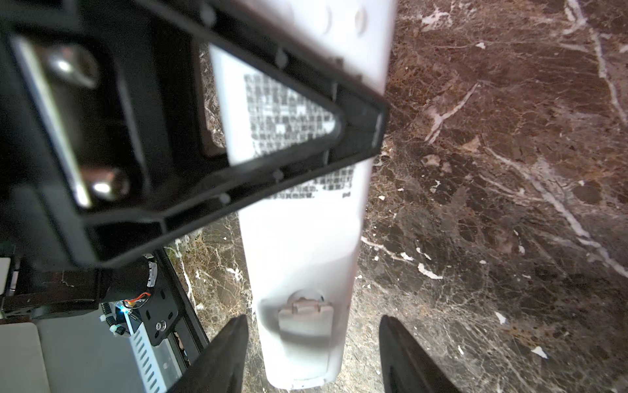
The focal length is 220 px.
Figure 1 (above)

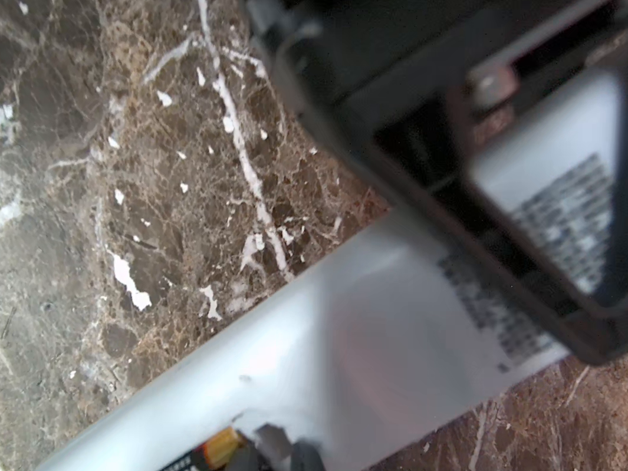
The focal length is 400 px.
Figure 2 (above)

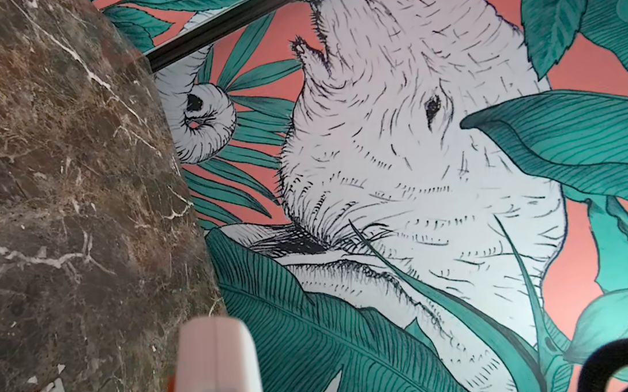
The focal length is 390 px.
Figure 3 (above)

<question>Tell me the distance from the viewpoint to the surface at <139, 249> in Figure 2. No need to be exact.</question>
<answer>8 inches</answer>
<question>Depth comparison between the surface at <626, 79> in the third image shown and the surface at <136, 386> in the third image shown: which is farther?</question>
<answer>The surface at <626, 79> in the third image shown</answer>
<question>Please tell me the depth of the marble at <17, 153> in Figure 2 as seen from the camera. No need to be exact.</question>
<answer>7 inches</answer>
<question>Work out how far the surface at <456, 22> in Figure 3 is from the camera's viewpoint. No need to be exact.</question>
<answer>32 inches</answer>
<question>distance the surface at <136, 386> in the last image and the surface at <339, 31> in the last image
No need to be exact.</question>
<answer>28 inches</answer>
